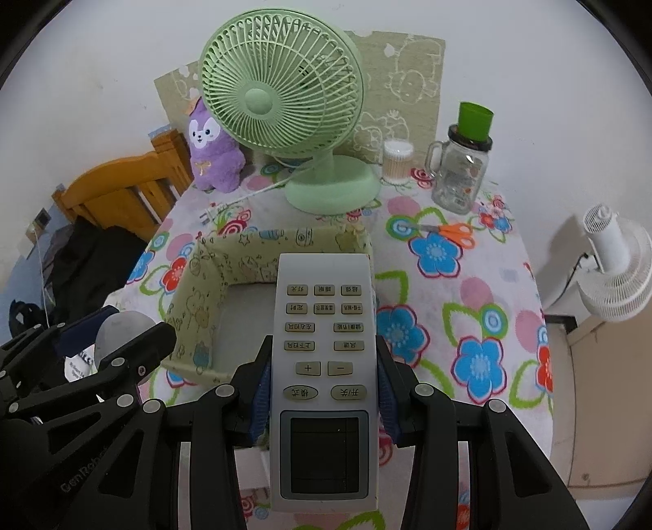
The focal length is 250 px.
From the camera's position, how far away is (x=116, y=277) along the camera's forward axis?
0.642 meters

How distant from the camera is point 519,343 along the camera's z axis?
0.806 ft

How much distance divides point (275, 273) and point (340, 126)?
0.191 metres

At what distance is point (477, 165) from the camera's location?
0.963ft

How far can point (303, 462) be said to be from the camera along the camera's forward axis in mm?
76

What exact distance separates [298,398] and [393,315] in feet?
0.734

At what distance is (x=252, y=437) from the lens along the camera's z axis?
0.063 metres

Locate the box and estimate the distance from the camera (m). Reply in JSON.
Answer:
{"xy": [196, 294], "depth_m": 0.249}

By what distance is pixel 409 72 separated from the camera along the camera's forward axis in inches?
12.04

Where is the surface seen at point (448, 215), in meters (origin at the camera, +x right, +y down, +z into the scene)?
(0.210, -0.108, 0.380)

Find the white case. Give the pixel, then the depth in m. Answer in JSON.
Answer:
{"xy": [122, 330], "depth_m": 0.107}

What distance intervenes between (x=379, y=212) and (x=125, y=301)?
0.478 meters

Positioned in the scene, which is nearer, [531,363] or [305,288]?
[305,288]

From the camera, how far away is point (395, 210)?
0.392 meters

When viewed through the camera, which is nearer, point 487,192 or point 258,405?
point 258,405

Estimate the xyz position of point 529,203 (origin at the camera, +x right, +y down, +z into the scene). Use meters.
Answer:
(0.510, -0.188, 0.449)

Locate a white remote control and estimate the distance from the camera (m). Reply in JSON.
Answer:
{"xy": [324, 326], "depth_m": 0.102}

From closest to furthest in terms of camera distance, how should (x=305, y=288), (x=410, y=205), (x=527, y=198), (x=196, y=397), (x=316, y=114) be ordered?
(x=305, y=288)
(x=316, y=114)
(x=196, y=397)
(x=410, y=205)
(x=527, y=198)

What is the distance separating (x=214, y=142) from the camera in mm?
394

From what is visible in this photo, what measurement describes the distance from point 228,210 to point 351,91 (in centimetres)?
32.2
